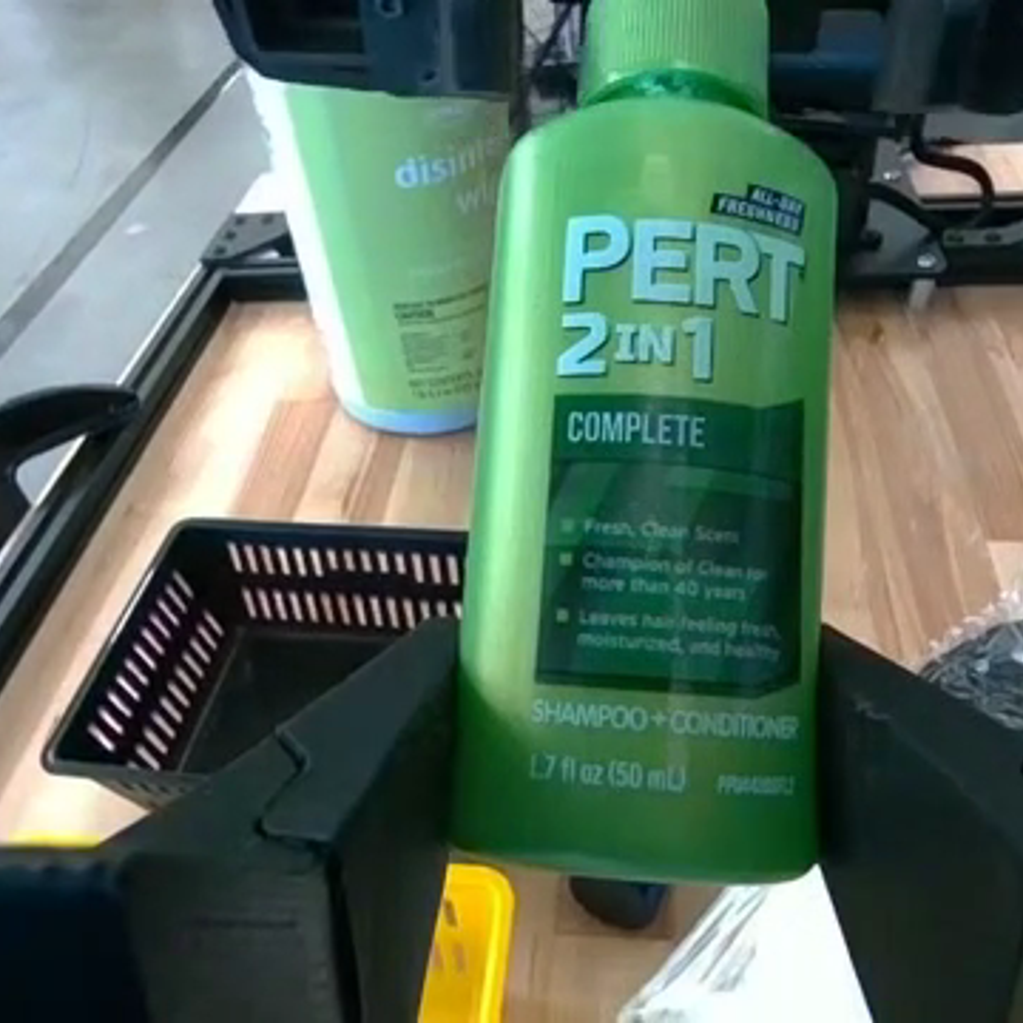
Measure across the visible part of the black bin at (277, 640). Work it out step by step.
Real size ≈ 13.7 cm
Opposite edges: (47, 743), (391, 526)
Size in pixels = √((391 − 47)² + (743 − 526)²) = 407 px
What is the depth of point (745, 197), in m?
0.09
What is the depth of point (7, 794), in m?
0.35
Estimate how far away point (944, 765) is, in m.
0.07
